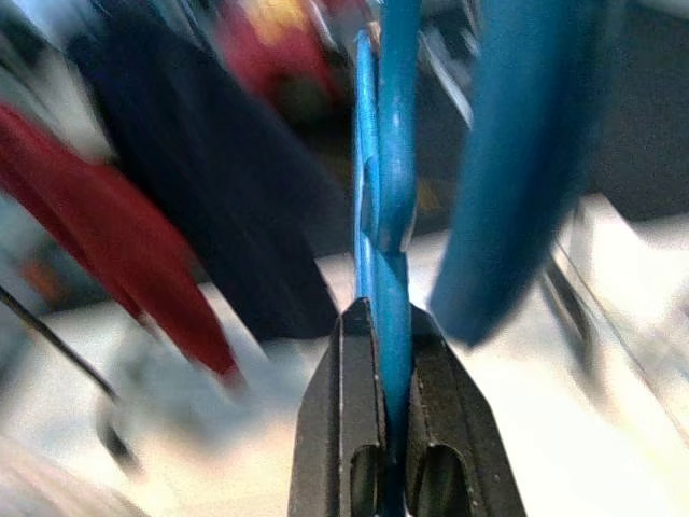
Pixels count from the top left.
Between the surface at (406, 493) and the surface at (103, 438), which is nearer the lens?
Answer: The surface at (406, 493) is in front.
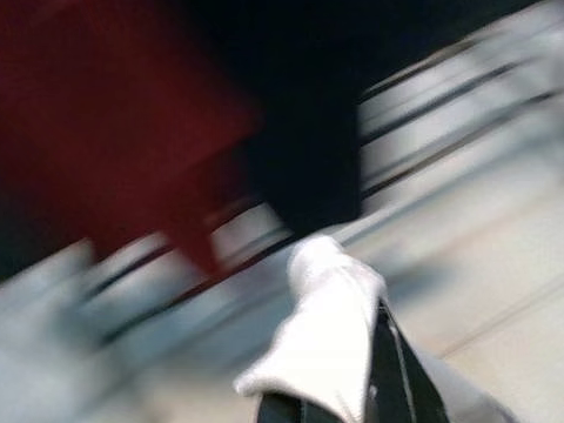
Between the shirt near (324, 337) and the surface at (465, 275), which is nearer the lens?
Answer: The shirt near (324, 337) is in front.
